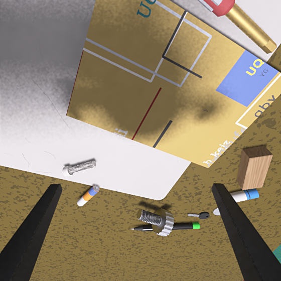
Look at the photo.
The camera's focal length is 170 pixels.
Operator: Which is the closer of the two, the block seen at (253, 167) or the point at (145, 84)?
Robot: the point at (145, 84)
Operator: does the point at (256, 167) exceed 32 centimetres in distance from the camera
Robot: no
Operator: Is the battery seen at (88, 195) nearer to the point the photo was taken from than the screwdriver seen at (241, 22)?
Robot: no
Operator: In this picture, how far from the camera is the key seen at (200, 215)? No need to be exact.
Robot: 30 centimetres
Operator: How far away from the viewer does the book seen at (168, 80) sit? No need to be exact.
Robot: 15 centimetres
